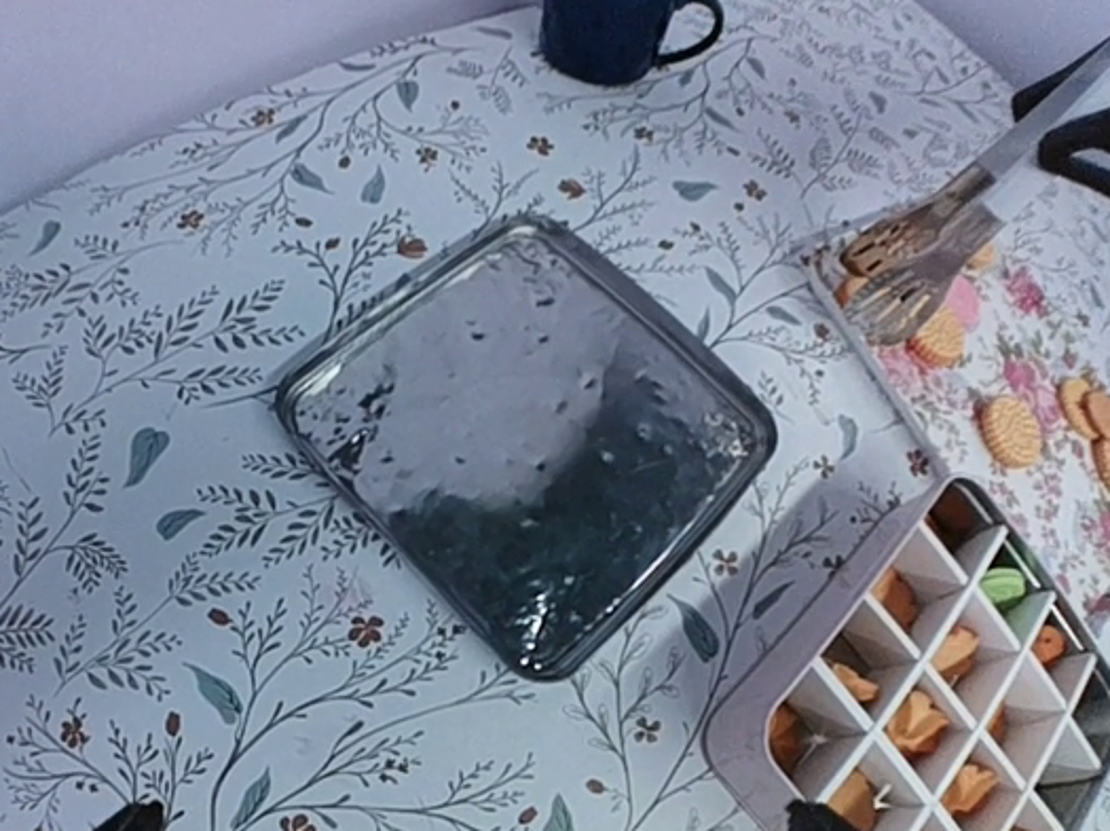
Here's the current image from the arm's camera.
### The tray near (529, 426) width?
A: 19.2 centimeters B: 13.7 centimeters
A

### which one is more distant the dark blue mug near (599, 34) or the tray near (529, 426)
A: the tray B: the dark blue mug
B

### Estimate how far from the lens the cookie near (1009, 426) is.
A: 25.1 centimeters B: 35.4 centimeters
B

